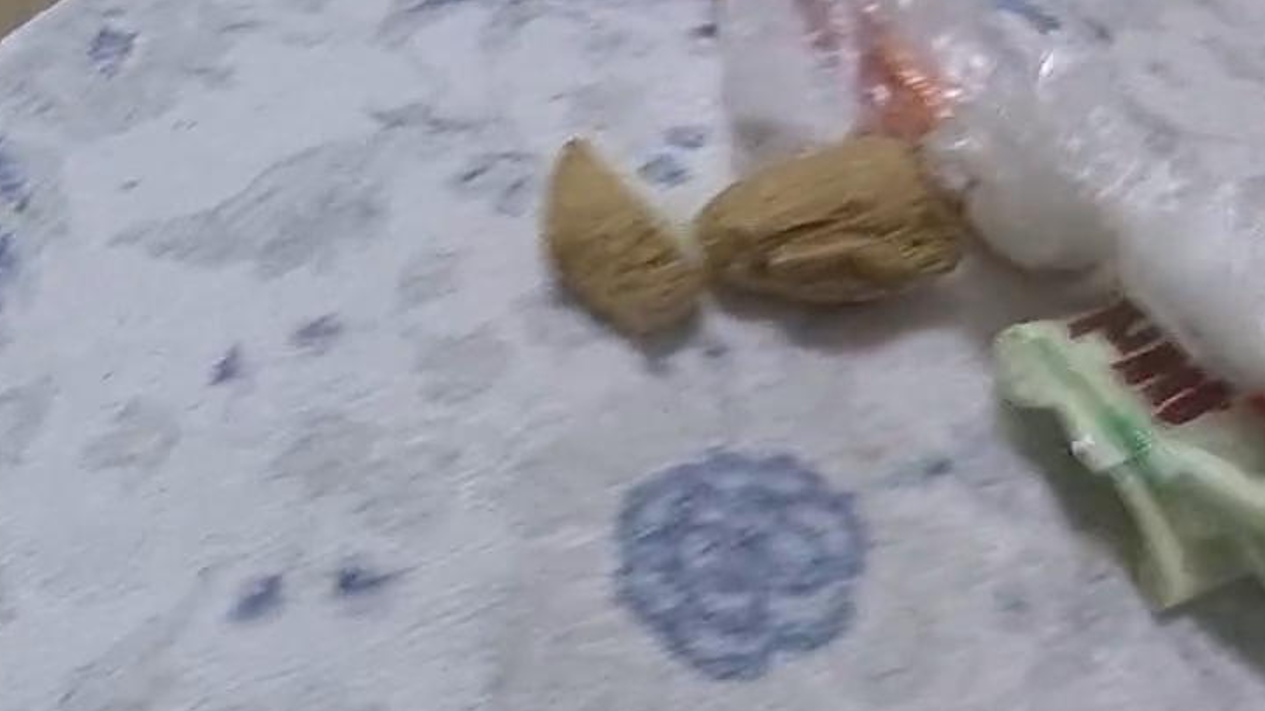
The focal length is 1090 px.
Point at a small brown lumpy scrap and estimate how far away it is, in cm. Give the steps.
Location: (629, 270)
Endpoints: (548, 190), (687, 323)
Size in the image = sqrt((687 - 548)^2 + (323 - 190)^2) = 192 px
True size: about 3.4 cm
Depth = focal length * true size / size in the image = 1090 * 3.4 / 192 = 19.3 cm
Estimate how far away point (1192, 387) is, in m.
0.144
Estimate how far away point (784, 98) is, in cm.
20.4
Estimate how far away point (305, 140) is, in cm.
23.3
